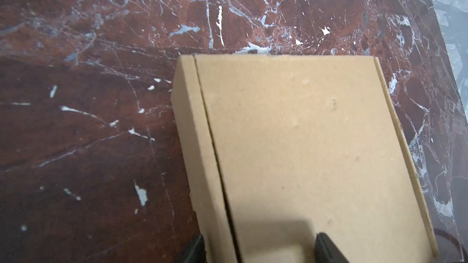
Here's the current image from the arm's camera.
In its own frame, the gripper should go toward the cardboard box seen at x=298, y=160 by 0.020 meters right and 0.030 meters up.
The forward offset of the cardboard box from the gripper's fingertips along the tool axis is 0.022 meters.
